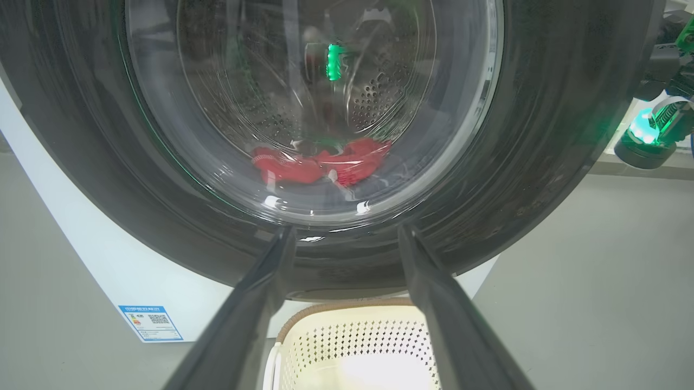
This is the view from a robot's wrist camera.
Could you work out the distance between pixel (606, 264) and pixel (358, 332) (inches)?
30.8 in
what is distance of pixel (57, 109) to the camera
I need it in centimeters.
18.7 cm
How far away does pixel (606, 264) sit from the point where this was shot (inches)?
28.4 in
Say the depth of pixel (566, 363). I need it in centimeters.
48.5 cm
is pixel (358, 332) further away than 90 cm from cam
no
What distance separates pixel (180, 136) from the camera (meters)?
0.266 m
